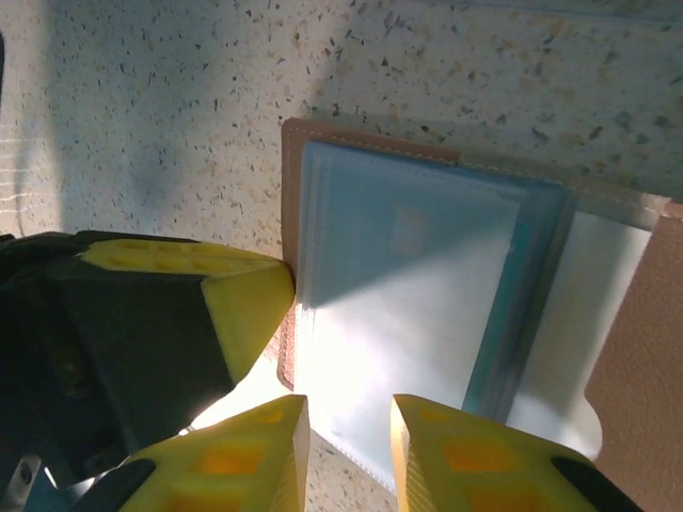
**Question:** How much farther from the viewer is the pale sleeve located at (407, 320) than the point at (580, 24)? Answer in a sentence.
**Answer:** I'd say 32 mm.

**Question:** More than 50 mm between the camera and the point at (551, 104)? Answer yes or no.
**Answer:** yes

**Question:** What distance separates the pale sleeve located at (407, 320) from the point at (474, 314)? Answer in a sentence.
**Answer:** I get 19 mm.

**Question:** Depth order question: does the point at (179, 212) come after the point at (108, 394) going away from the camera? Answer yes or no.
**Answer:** yes

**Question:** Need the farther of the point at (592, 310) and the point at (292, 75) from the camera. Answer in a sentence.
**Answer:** The point at (292, 75) is the farther one.

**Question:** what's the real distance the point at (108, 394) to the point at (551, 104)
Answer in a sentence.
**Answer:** That's roughly 128 mm.

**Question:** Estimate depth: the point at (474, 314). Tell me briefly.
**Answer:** Estimated at 99 mm.

